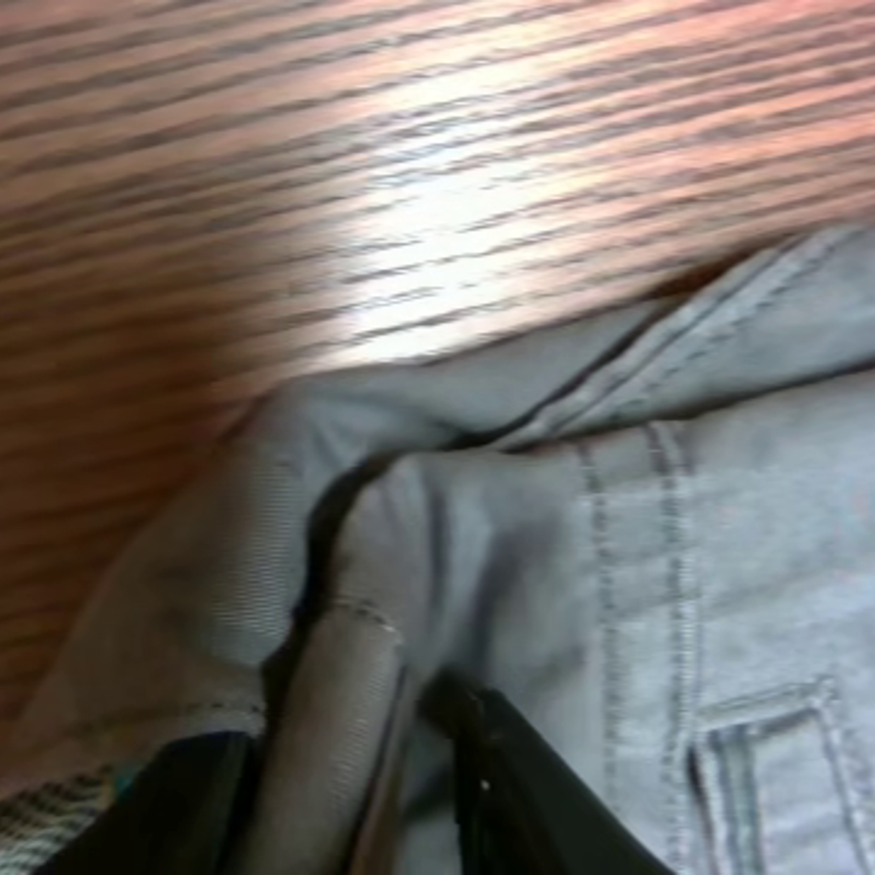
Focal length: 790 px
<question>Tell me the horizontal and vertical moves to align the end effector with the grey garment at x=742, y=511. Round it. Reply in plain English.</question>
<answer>Roughly 2 inches to the right and 1 inch up.</answer>
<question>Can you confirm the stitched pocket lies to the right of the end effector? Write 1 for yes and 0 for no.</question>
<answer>1</answer>
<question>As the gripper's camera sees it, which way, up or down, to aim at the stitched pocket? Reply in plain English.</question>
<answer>Should be down.</answer>
